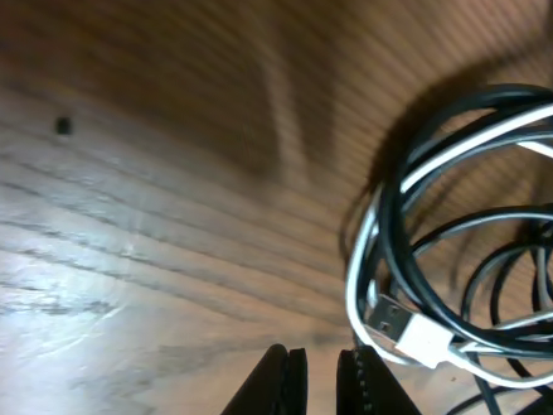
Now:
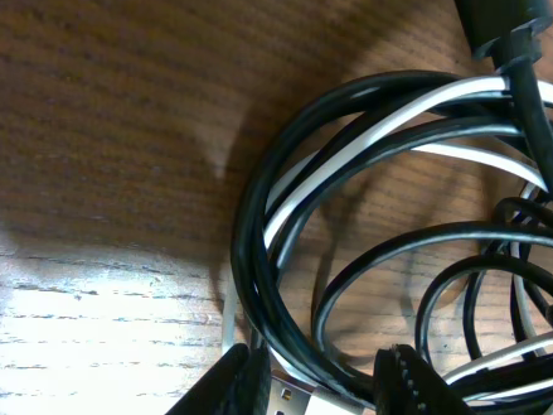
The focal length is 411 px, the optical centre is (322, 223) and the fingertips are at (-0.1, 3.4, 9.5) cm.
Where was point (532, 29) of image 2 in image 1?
out of view
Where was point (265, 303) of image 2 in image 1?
[398, 229]
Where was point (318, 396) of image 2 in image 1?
[419, 315]
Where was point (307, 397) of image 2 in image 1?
[410, 315]
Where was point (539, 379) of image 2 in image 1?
out of view
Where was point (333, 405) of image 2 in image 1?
[432, 323]
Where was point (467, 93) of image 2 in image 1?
out of view
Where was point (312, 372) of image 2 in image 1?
[416, 296]
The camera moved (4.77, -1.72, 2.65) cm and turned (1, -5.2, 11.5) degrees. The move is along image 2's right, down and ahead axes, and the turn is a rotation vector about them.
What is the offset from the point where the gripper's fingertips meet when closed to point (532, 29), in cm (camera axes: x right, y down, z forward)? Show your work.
Same point in image 1: out of view, so can't triangulate
Depth ≈ 7.7 cm
Right of the camera = (x − centre x) × depth / focal length = (532 − 322) × 7.7 / 411 = 3.9 cm
Down from the camera = (y − centre y) × depth / focal length = (29 − 223) × 7.7 / 411 = -3.6 cm
From the fingertips = (right, down, depth) − fingertips = (3.9, -3.6, 7.7) − (-0.1, 3.4, 9.5) = (4.0, -7.0, -1.8) cm
Would the fingertips close on that exact spot? no
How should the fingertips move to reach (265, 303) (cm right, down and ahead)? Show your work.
Same point in image 1: (398, 229)
Lens distortion: small
Corrected for the turn = (398, 229) rotated by (-1, 5.2, -11.5) degrees = (437, 217)
Parallax in x = 437 − 265 = 172 px
Pixels from centre = 437 − 322 = 115 px
Depth = (focal length × move right − pixels from centre × move ahead) / parallax = (411 × 4.77 − 115 × 2.65) / 172 = (1960.47 − 304.75) / 172 = 1655.72 / 172 = 9.6 cm
Right of the camera = (x − centre x) × depth / focal length = (265 − 322) × 9.6 / 411 = -1.3 cm
Down from the camera = (y − centre y) × depth / focal length = (303 − 223) × 9.6 / 411 = 1.9 cm
From the fingertips = (right, down, depth) − fingertips = (-1.3, 1.9, 9.6) − (-0.1, 3.4, 9.5) = (-1.2, -1.5, 0.1) cm
Would the fingertips close on that exact spot? maybe
